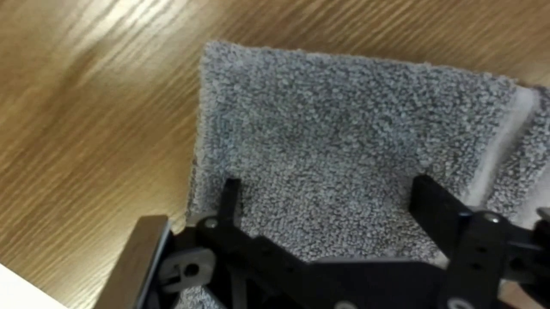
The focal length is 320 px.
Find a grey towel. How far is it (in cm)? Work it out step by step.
Pixel: (325, 125)
Endpoints: (197, 144), (479, 173)
Size in the image = √((479 - 197)² + (173 - 144)²) = 283 px
Actual size ≈ 14.0 cm
Distance from the camera = focal length × actual size / size in the image = 320 × 14.0 / 283 = 15.8 cm
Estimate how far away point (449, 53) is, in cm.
14.7
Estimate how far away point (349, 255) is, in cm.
17.1
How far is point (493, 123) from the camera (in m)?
0.148
